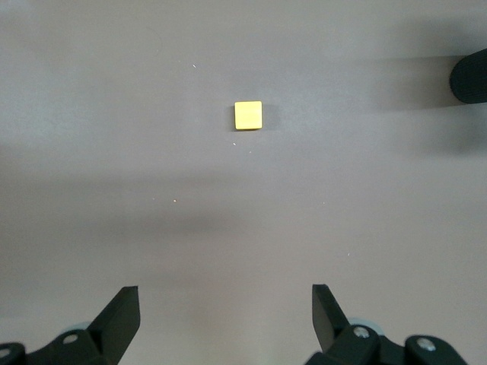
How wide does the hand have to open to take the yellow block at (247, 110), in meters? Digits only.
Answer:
0.048
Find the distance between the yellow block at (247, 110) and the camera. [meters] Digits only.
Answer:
0.547
